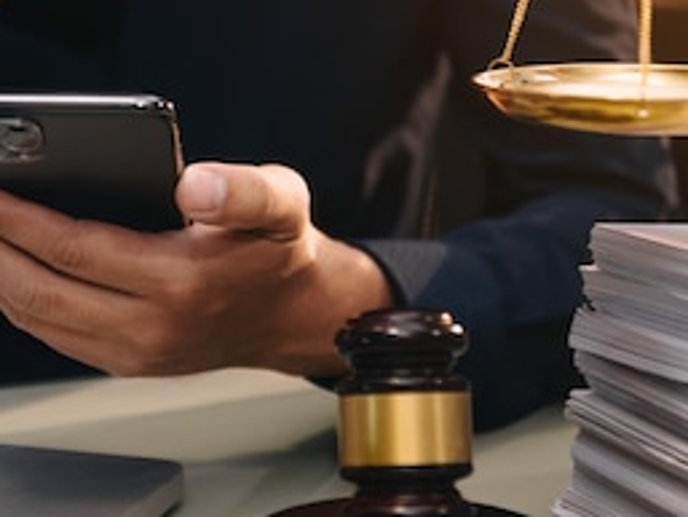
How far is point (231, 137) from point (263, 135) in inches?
1.0

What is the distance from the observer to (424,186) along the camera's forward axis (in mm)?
1413

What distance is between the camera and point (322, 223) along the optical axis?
1.37m

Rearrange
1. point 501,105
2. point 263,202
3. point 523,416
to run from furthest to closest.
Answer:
1. point 523,416
2. point 263,202
3. point 501,105

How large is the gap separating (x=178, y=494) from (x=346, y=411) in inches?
7.6

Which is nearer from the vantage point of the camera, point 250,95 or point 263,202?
point 263,202

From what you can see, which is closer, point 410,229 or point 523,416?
point 523,416

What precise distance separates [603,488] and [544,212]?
425 mm

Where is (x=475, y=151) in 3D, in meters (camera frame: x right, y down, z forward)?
(0.10, -0.08, 1.33)

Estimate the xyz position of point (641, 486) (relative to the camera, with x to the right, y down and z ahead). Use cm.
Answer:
(12, 9, 72)

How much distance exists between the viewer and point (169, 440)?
0.95 metres

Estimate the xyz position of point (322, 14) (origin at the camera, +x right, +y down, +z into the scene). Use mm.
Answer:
(-16, -181, 1315)

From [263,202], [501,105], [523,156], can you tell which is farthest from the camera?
[523,156]

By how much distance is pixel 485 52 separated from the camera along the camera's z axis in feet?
4.30

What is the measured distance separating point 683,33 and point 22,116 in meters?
0.95

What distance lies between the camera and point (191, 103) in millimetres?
1316

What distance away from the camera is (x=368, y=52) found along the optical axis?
1331 millimetres

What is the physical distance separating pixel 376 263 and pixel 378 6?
375mm

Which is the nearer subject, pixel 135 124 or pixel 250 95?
pixel 135 124

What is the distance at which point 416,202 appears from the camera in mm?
1424

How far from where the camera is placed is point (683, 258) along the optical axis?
0.69 meters

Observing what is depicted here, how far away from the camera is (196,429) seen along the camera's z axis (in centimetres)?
96

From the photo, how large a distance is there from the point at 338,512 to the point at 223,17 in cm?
66
